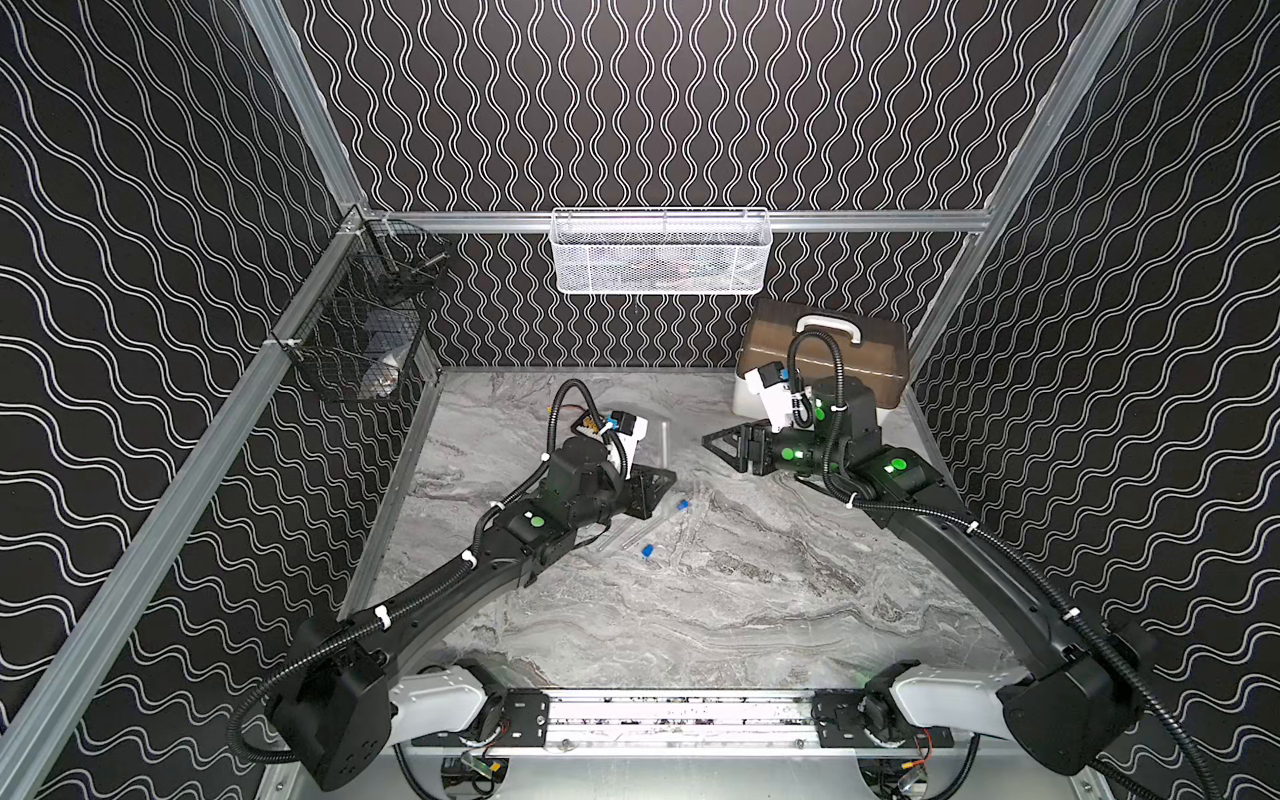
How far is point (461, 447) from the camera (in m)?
1.09
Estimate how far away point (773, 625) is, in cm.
85.4
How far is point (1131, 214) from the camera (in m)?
0.68
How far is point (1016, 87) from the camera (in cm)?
79.3
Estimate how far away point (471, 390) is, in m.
1.20
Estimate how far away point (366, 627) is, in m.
0.44
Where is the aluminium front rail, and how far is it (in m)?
(577, 723), 0.772 m
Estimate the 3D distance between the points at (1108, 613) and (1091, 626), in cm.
41.7
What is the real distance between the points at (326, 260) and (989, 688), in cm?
110.1
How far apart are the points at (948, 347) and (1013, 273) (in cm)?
24.3
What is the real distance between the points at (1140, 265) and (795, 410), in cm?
50.2
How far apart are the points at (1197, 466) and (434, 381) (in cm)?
135.8
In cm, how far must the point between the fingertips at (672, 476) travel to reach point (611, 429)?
15.1
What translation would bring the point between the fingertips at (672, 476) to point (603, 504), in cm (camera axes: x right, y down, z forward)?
-9.7, 2.5, -11.4
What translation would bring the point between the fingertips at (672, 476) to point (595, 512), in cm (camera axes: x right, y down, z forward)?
-10.7, 3.4, -12.1
